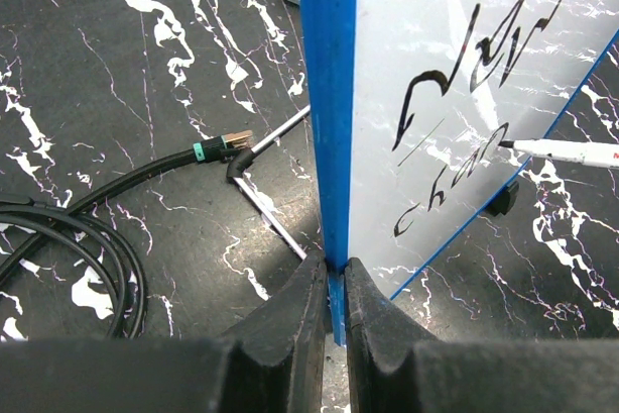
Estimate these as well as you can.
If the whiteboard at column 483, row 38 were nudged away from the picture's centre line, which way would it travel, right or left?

right

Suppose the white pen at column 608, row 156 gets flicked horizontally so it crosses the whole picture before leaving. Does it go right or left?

left

